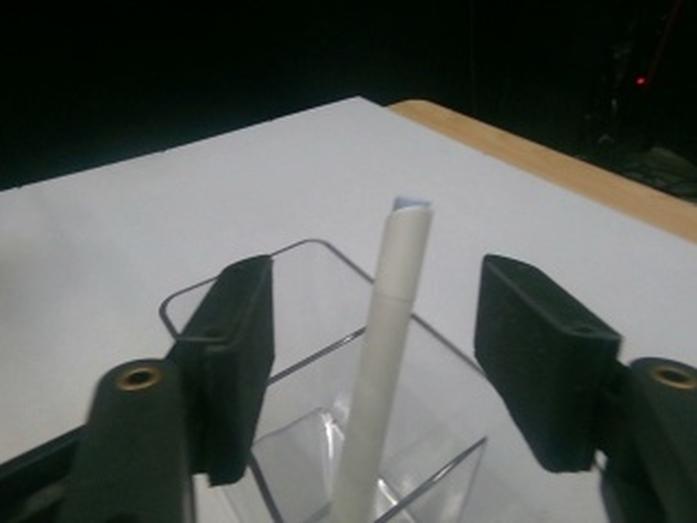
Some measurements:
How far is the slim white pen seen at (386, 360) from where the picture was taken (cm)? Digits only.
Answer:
13.4
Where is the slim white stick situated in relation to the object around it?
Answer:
The slim white stick is standing in a clear plastic container.
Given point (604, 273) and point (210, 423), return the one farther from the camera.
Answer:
point (604, 273)
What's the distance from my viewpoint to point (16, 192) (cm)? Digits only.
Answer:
39.6
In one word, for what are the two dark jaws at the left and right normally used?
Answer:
Gripping
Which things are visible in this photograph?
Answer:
The photograph shows two dark gripper jaws, a clear plastic container, a slim white stick, and a white surface with a wooden edge.
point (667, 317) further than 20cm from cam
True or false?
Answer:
true
